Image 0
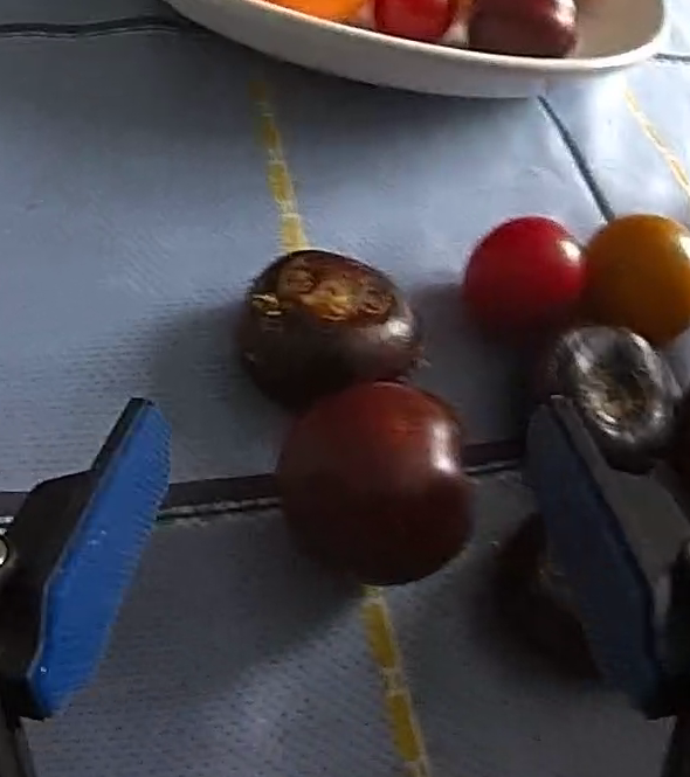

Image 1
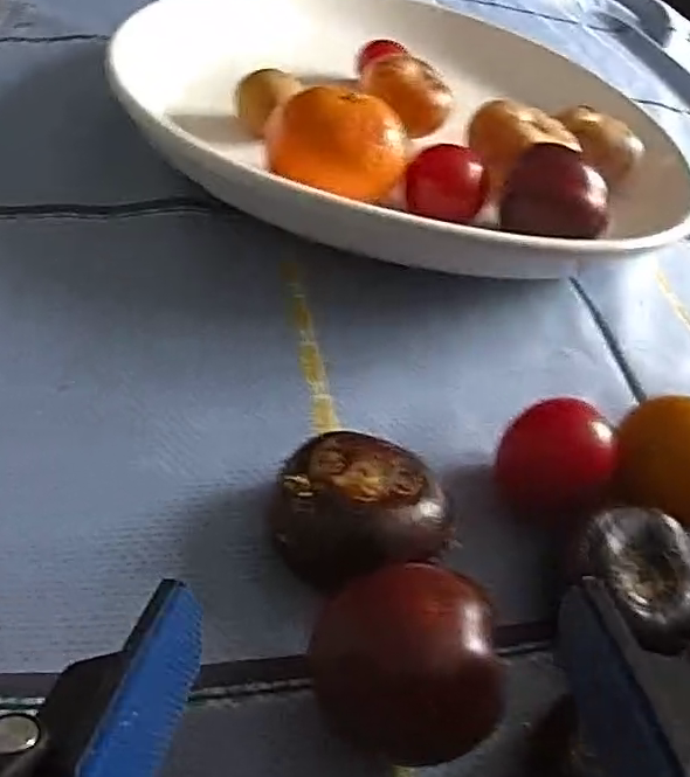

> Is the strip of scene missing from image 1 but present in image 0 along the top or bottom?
bottom
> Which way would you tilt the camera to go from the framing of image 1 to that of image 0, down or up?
down
